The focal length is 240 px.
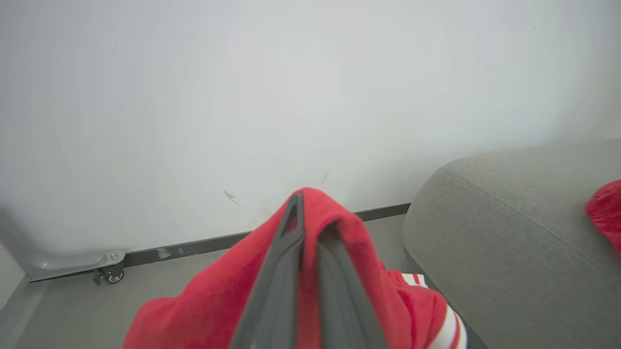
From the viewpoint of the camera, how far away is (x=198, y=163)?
55.6 cm

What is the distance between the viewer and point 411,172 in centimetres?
76.3

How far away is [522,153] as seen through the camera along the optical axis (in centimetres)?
46.2

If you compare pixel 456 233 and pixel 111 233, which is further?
pixel 111 233

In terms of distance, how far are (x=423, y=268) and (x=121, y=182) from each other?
0.71m

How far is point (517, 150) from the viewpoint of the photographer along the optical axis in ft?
1.59

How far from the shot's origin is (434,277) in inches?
19.12

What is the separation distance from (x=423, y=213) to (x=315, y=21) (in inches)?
18.24

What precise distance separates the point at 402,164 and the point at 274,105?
43.6 centimetres

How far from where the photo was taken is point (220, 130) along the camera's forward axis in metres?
0.53

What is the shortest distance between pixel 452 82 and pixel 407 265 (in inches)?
20.45

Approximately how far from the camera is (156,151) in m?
0.52

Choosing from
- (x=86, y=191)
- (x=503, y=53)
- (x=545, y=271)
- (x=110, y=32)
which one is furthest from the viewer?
(x=503, y=53)

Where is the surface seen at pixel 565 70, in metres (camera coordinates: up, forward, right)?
(0.370, 0.686, 0.810)

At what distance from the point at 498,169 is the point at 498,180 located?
30mm

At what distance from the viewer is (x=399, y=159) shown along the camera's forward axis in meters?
0.72

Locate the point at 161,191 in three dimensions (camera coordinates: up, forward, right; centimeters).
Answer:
(-1.3, 56.6, -36.3)

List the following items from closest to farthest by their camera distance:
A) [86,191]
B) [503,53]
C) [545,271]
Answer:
1. [545,271]
2. [86,191]
3. [503,53]

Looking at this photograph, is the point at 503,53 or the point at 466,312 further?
the point at 503,53

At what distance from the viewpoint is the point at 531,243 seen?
1.050 feet

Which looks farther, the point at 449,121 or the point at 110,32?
the point at 449,121

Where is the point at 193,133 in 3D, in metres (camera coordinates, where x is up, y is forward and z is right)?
(0.118, 0.519, -0.260)

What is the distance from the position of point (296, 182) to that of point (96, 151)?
45.7cm
